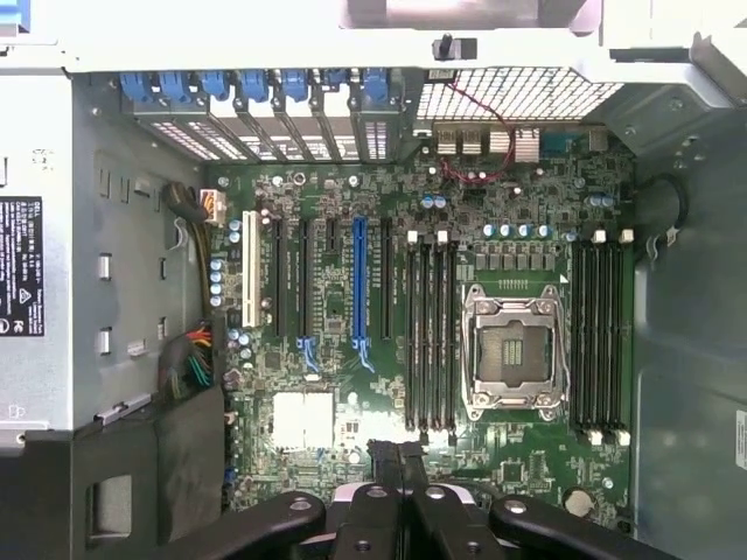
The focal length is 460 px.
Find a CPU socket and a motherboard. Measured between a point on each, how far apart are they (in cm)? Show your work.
CPU socket: pixel (515, 368), depth ≈ 34.7 cm
Motherboard: pixel (400, 302), depth ≈ 35.0 cm
Offset across the image ≈ 9.9 cm
Depth offset = 35.0 − 34.7 = 0.3 cm
Straight-line distance = √(offset across the image² + depth offset²) = √(9.9² + 0.3²) = 9.9 cm
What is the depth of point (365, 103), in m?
0.242
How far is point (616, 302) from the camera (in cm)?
34.4
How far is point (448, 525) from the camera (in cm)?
8.5
